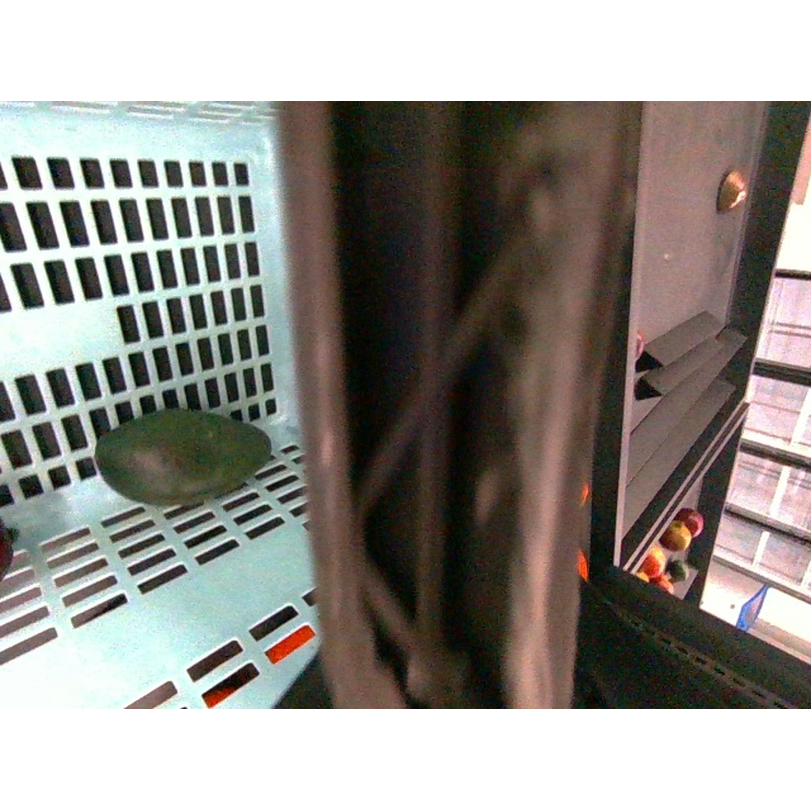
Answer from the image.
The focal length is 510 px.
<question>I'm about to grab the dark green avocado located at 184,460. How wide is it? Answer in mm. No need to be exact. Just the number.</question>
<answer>56</answer>
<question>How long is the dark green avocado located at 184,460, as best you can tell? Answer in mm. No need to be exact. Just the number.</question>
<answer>99</answer>
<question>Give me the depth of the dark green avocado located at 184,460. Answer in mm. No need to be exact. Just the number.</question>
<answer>283</answer>
